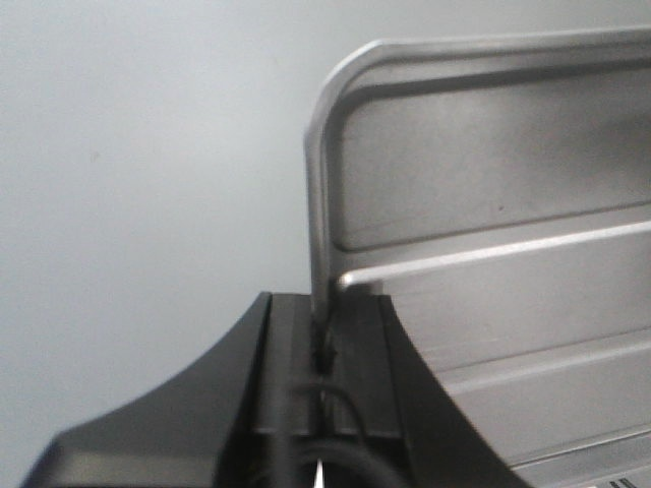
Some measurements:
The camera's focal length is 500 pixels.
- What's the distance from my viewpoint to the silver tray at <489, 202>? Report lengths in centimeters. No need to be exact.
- Roughly 14 centimeters.
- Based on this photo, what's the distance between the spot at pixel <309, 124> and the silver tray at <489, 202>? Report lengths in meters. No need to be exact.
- About 0.06 meters.
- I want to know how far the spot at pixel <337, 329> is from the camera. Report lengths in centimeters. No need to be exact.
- Looks like 10 centimeters.
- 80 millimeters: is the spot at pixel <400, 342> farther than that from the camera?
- Yes.
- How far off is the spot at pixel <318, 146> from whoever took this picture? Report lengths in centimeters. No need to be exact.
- Looks like 11 centimeters.
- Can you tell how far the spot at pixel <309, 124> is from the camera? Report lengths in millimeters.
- Around 107 millimeters.
